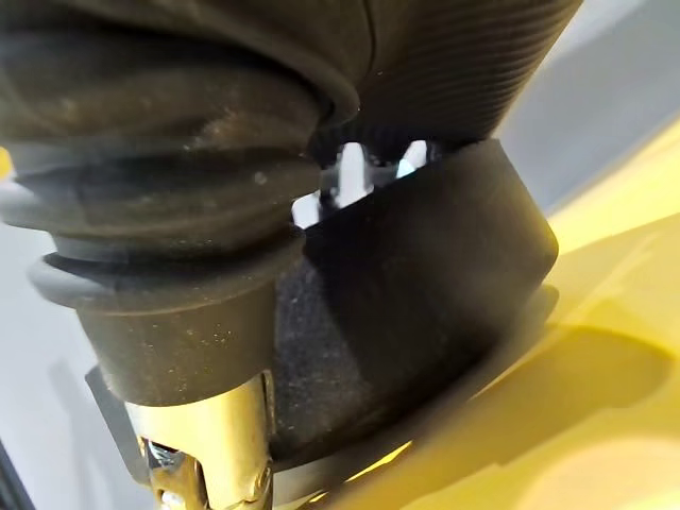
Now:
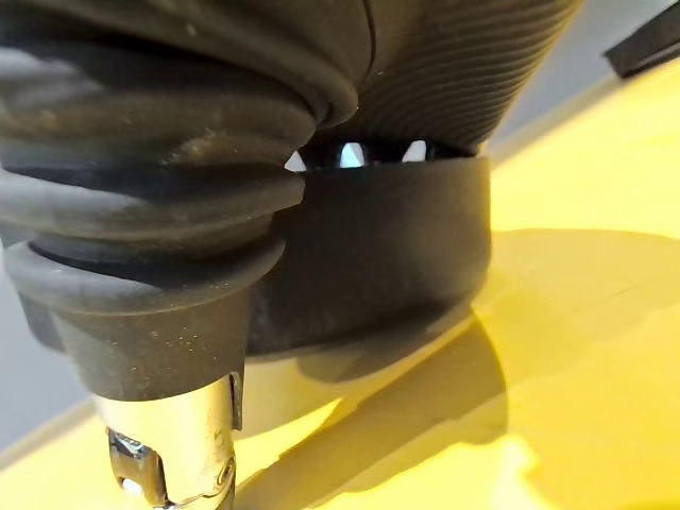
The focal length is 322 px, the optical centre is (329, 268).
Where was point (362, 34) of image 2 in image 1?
on the gripper
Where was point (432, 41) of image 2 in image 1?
on the gripper
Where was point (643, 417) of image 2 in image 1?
out of view
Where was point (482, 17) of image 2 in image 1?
on the gripper
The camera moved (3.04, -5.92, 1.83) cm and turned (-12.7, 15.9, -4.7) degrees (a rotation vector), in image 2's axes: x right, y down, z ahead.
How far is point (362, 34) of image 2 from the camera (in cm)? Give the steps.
Same point in image 1: it moves with the camera, so can't triangulate
Depth ≈ 5.2 cm
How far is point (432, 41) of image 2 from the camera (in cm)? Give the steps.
Same point in image 1: it moves with the camera, so can't triangulate
Depth ≈ 6.2 cm
